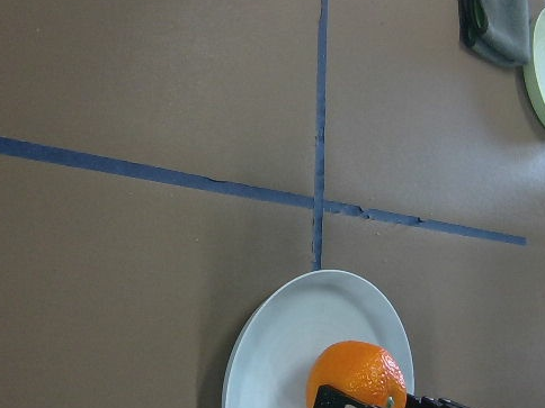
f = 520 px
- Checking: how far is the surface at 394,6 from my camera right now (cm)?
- about 53.0cm
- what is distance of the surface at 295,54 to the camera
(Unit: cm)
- about 44.5cm
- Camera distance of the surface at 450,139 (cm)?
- about 56.0cm
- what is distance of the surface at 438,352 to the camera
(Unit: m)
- about 0.508m
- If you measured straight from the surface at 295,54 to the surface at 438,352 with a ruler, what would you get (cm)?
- about 31.4cm
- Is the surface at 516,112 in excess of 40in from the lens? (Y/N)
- N
